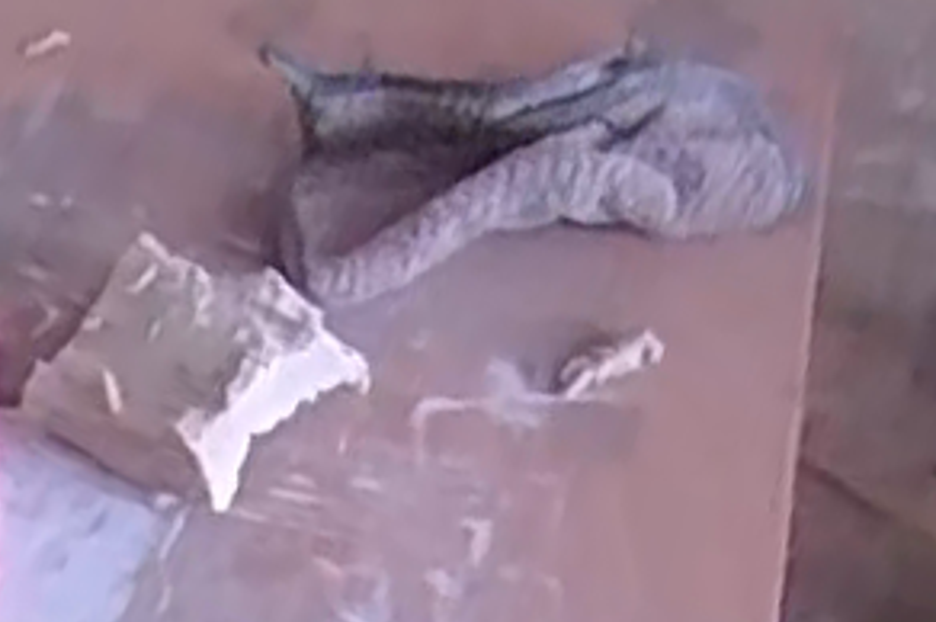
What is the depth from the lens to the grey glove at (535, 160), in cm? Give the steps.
Edges: (275, 227), (809, 181)
Physical size parallel to the image plane ≈ 22.7 cm
Size in pixels = √((809 - 275)² + (227 - 181)²) = 536 px
Focal length ≈ 1900 px
Depth = focal length · physical size / size in pixels = 1900 · 22.7 / 536 = 80.5 cm
